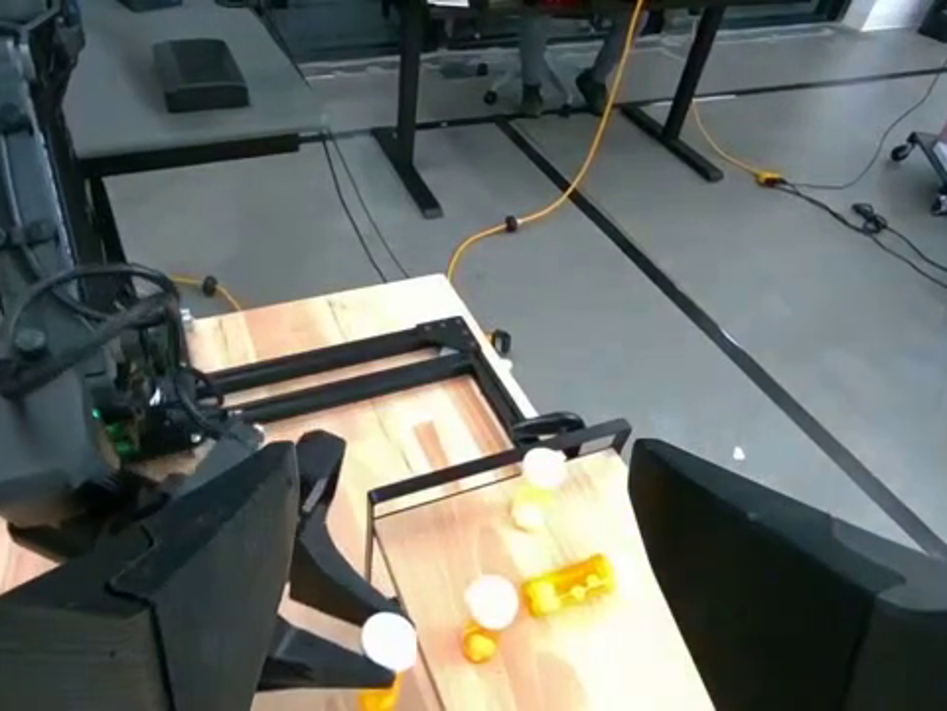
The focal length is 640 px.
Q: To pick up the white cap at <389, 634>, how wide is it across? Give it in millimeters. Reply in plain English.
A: Somewhere near 27 mm.
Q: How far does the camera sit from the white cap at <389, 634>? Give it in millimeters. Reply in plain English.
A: Its depth is about 311 mm.
